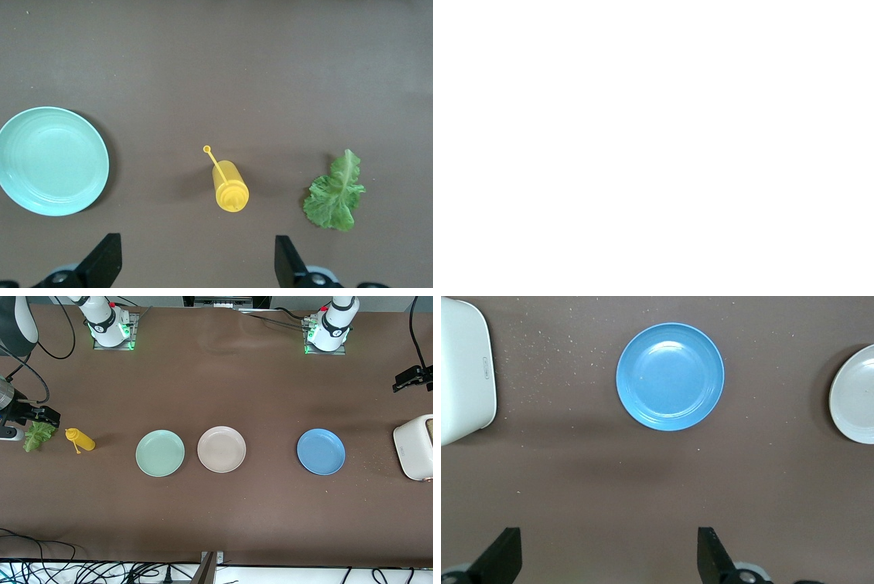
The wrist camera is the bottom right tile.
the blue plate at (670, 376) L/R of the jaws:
right
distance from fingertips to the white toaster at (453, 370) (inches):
15
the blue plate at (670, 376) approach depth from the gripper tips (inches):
16
